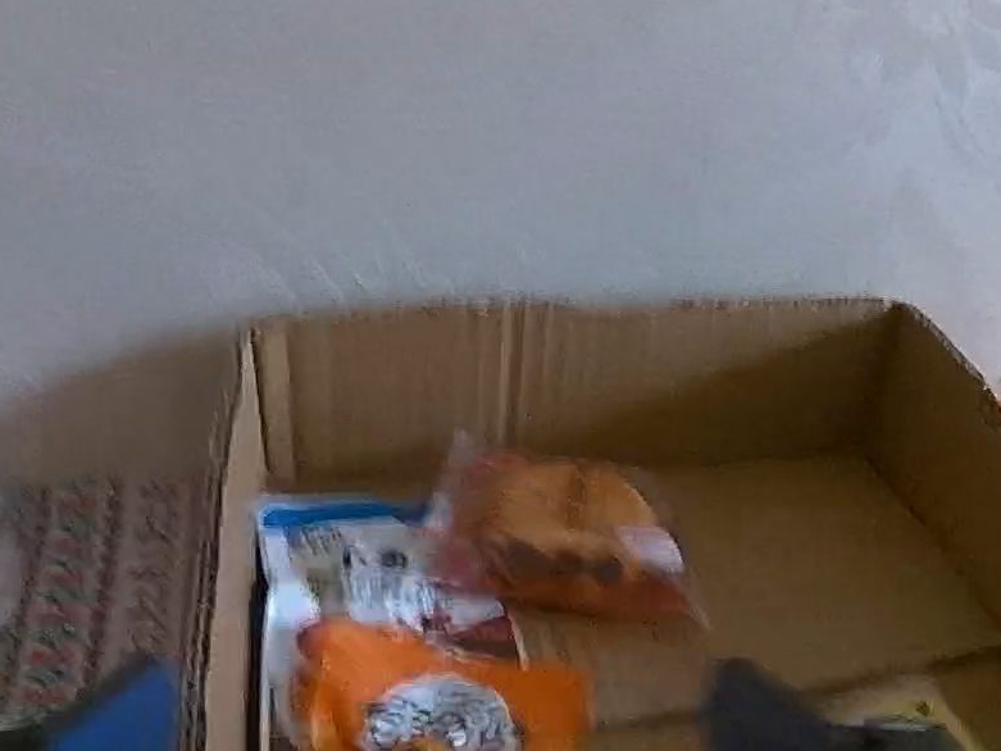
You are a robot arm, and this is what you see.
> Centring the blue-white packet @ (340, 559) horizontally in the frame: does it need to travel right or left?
right
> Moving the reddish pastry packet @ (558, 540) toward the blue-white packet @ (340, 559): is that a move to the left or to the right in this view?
left
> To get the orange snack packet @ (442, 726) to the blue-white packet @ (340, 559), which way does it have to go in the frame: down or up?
up
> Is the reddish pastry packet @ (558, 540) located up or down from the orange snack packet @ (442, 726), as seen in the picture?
up
